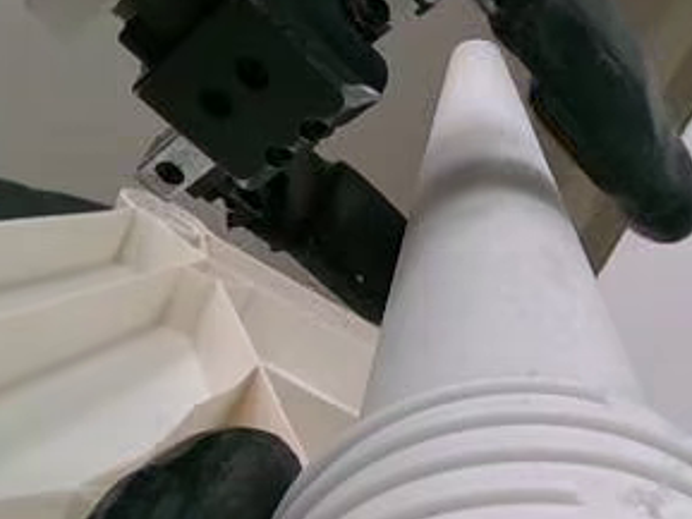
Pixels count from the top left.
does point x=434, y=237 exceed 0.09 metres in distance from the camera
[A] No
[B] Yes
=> B
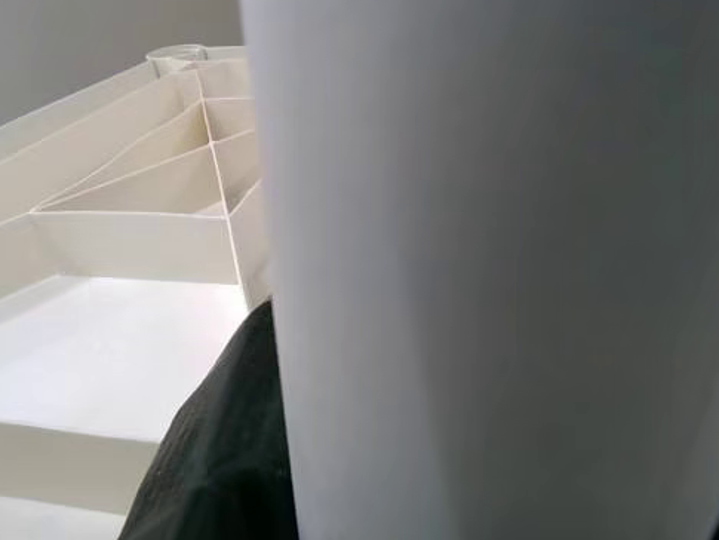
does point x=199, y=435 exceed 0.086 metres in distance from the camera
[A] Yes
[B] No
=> B
